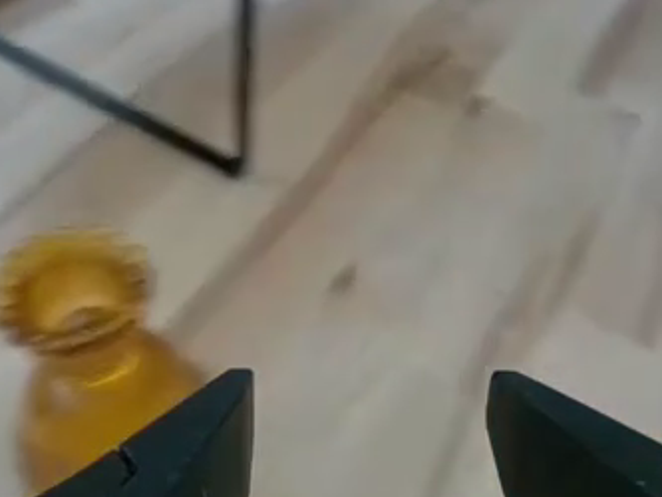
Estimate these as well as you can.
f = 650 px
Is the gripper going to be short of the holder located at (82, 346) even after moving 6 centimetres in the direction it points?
no
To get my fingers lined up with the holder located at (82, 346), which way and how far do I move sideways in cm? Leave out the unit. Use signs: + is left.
+6.7
